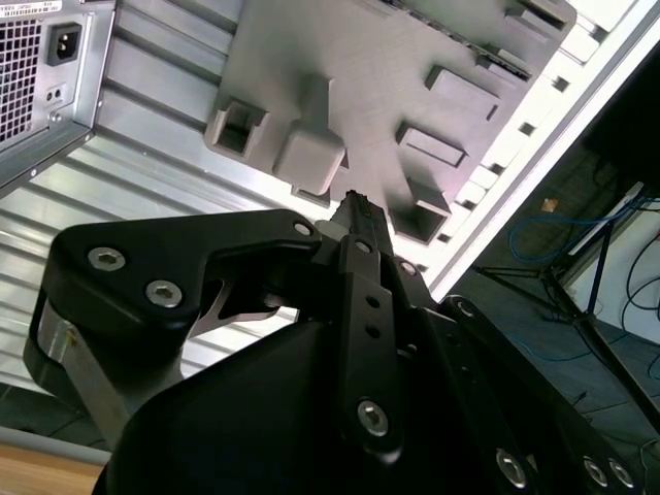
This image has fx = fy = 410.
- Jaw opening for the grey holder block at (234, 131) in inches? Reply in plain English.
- Just about 1.4 inches.
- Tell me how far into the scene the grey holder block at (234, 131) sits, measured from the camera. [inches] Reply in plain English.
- Somewhere near 12.4 inches.
